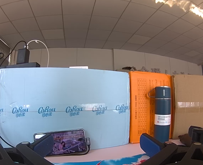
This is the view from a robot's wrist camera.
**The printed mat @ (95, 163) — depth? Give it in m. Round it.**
0.30 m.

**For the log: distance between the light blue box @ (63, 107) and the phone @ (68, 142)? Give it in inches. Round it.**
4 in.

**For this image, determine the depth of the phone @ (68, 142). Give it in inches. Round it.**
15 in.

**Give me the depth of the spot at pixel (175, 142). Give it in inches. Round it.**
17 in.

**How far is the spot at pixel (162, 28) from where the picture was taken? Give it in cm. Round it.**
288 cm.

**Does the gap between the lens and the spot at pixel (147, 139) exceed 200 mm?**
No.

